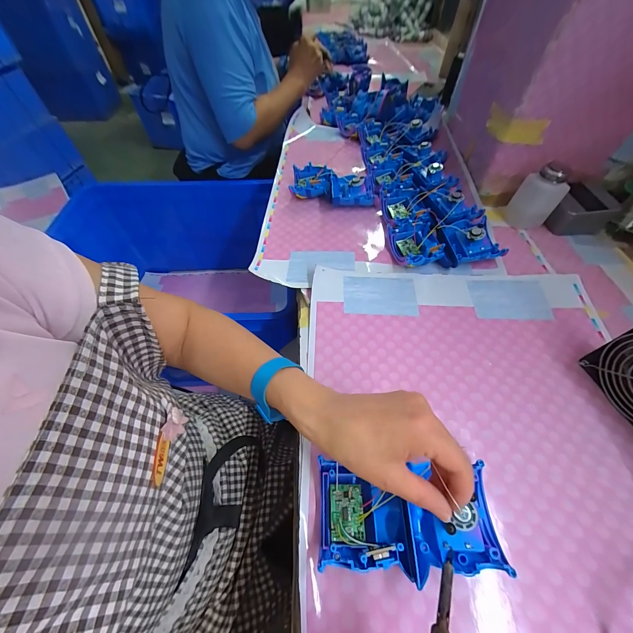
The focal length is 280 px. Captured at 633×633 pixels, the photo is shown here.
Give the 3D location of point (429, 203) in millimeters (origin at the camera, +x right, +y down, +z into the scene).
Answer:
(204, -204, 496)

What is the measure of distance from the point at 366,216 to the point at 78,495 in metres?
0.525

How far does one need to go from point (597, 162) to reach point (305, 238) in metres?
0.536

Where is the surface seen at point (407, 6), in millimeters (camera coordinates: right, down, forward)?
(481, -1641, 1460)

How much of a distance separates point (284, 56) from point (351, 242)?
3.015 ft

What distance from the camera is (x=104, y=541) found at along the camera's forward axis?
16.6 cm

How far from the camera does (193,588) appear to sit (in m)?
0.300

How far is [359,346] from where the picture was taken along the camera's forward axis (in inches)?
14.59

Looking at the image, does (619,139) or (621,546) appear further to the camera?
(619,139)

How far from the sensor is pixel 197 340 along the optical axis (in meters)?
0.293

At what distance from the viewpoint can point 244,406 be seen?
0.489 m

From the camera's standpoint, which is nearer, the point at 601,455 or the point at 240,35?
the point at 601,455

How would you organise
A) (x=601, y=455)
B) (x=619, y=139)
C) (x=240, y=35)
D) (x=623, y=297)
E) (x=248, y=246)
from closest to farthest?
(x=601, y=455)
(x=623, y=297)
(x=619, y=139)
(x=240, y=35)
(x=248, y=246)

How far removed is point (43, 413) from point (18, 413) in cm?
1.0

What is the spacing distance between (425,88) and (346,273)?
3.192 feet

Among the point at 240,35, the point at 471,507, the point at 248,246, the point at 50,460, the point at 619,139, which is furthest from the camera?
the point at 248,246

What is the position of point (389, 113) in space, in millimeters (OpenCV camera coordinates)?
(180, -500, 678)

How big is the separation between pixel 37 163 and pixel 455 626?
79.31 inches

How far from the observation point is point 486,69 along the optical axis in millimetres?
549

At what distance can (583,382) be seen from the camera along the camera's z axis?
34.2 cm

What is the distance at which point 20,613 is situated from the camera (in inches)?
5.18

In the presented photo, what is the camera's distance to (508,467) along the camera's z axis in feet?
0.952

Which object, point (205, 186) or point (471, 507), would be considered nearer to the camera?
point (471, 507)
